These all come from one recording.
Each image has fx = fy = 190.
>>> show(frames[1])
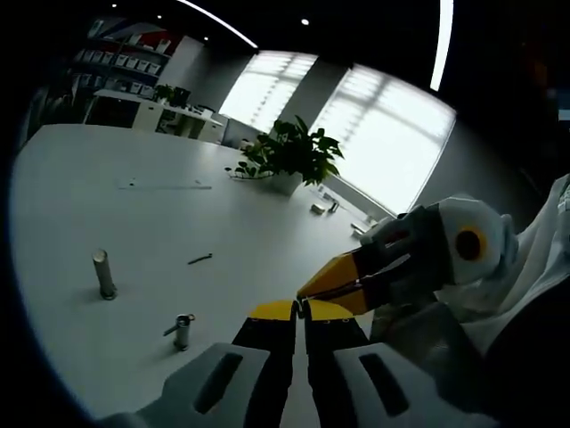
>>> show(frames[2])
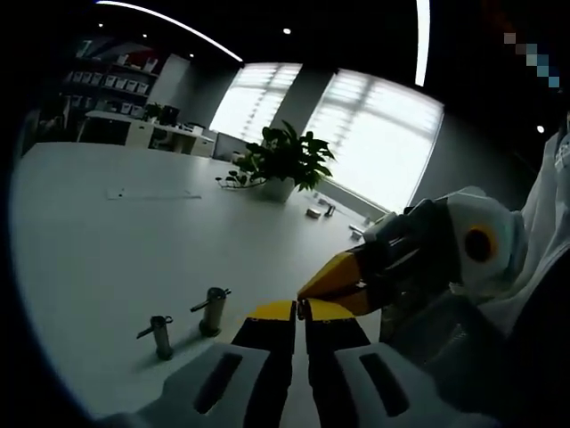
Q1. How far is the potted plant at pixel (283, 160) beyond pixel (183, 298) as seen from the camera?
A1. 601 mm.

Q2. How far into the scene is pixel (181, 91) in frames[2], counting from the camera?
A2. 3557 mm.

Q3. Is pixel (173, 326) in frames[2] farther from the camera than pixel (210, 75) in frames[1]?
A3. Nope.

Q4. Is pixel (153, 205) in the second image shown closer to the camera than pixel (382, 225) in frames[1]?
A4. Nope.

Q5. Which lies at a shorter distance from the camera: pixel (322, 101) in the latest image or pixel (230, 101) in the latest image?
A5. Pixel (322, 101) in the latest image.

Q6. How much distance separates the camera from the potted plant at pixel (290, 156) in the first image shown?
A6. 794 mm.

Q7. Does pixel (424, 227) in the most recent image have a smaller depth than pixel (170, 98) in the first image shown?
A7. Yep.

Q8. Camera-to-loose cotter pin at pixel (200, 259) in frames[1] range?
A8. 281 mm.

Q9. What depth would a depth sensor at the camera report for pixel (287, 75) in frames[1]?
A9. 2718 mm.

